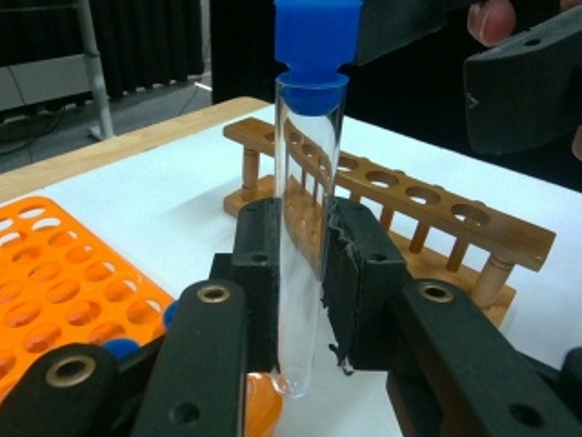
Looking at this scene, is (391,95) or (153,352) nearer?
(153,352)

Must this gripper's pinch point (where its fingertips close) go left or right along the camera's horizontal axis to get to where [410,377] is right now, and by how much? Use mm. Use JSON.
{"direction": "right", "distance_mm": 20}

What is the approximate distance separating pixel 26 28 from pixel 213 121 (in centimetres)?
170.2

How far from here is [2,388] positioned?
0.17 m

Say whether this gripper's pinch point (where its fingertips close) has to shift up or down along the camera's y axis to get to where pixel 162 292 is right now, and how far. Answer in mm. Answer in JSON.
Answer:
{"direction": "down", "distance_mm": 34}

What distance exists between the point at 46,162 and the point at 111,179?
0.12 meters

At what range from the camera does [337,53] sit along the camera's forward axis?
0.07m

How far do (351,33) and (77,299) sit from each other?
209 millimetres

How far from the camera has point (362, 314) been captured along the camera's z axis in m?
0.08

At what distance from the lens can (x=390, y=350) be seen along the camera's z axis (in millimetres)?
81

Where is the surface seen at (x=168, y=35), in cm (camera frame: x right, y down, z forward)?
(-74.4, -110.3, 232.9)

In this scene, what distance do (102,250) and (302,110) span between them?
217 millimetres

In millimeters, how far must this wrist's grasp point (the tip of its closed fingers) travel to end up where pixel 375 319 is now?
39

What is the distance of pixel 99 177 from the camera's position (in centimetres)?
40.4

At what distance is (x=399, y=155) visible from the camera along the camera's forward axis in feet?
1.64

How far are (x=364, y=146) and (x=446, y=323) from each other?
0.46m

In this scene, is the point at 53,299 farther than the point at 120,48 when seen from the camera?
No

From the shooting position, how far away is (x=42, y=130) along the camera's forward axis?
185.5 centimetres

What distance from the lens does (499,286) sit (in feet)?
0.83

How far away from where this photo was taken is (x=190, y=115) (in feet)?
2.00

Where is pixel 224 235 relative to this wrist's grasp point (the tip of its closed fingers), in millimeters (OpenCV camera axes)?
(-61, 7, 231)

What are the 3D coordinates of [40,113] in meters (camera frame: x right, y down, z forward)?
(-1.314, -0.549, 1.975)

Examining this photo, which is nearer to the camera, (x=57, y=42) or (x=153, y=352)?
(x=153, y=352)

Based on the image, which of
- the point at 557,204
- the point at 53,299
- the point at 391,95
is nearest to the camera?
the point at 53,299

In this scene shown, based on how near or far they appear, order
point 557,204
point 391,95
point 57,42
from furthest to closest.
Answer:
point 57,42 → point 391,95 → point 557,204

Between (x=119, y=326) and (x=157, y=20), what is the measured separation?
8.053 ft

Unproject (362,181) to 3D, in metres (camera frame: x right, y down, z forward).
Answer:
(0.047, -0.025, 0.269)
